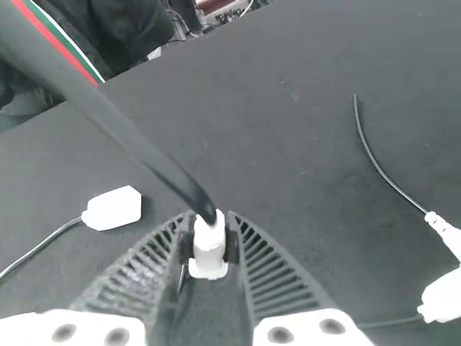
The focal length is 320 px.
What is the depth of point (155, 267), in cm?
9.5
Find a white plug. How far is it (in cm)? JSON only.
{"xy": [209, 249], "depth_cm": 11.6}
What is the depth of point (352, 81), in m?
0.31
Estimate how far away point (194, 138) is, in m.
0.33
